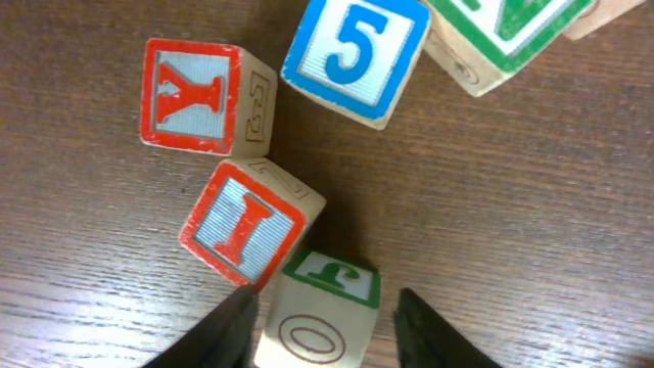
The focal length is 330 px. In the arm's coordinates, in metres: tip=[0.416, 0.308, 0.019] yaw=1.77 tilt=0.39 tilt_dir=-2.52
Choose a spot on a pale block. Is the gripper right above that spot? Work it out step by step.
Pale block: pixel (323, 311)
Going straight down, the gripper lands at: (323, 304)
Error right in the image ≈ 0.001 m
Error up in the image ≈ -0.002 m
Image right, in the arm's axes = (cos(yaw), sin(yaw)) = (cos(1.77), sin(1.77)) = (-0.198, 0.980)
Image up, in the arm's axes = (-sin(yaw), cos(yaw)) = (-0.980, -0.198)
Move = error right · image right + error up · image up = 0.001 · (-0.198, 0.980) + (-0.002) · (-0.980, -0.198) = (0.002, 0.001) m
Target = tip + move = (0.416, 0.308) + (0.002, 0.001) = (0.418, 0.309) m
Length of the move = √(0.002² + 0.001²) = 0.002 m
Lined up (within 0.02 m)? 0.002 < 0.02, so yes
